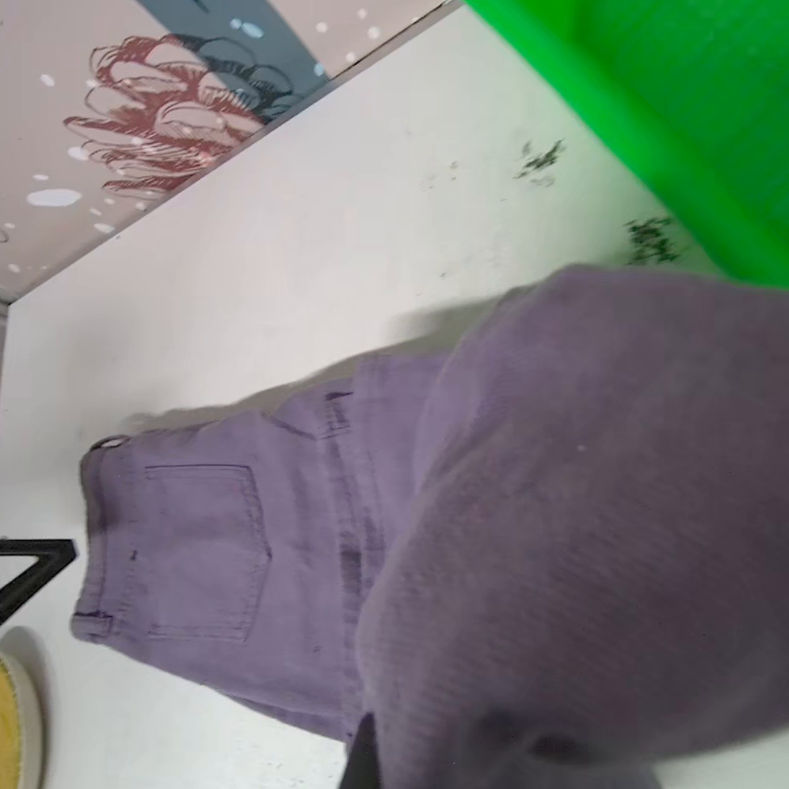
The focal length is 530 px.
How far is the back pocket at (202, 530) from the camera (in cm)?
38.0
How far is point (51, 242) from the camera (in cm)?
68.8
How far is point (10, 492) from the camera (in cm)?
66.9
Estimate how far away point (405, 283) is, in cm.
37.2
